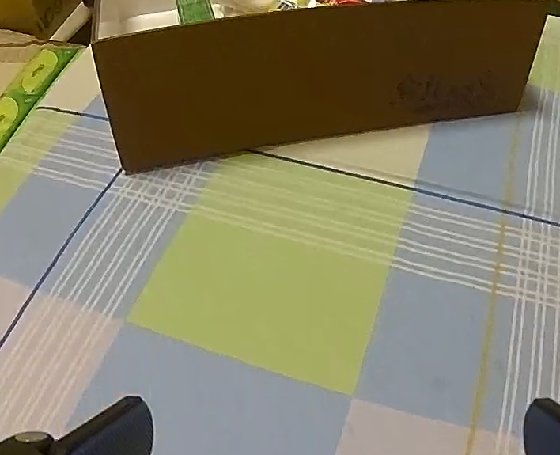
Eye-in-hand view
Of pixel (425, 133) and pixel (353, 319), the one farther from the camera is pixel (425, 133).
Of pixel (516, 115) and pixel (102, 218), the one farther from the camera is pixel (516, 115).
Of pixel (404, 289) and pixel (60, 414), the one farther from the camera is pixel (404, 289).
By my estimate, pixel (47, 392) is 0.328 m from the camera.
